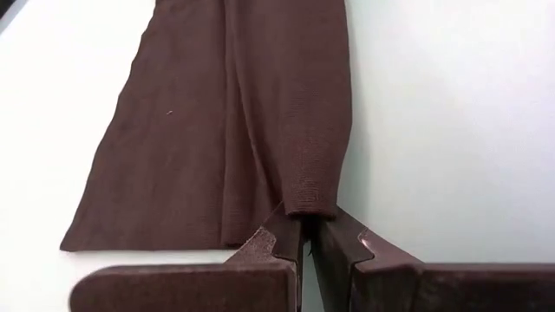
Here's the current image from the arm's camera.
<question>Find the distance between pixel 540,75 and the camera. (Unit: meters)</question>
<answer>0.109 meters</answer>
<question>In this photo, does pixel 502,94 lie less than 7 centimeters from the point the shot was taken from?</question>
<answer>nope</answer>
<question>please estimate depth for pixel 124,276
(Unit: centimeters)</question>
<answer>3.5 centimeters</answer>
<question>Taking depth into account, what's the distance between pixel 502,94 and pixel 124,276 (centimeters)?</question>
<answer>13.8 centimeters</answer>
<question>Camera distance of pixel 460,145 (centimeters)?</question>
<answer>10.7 centimeters</answer>
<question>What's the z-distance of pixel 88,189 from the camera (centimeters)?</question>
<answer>16.6 centimeters</answer>
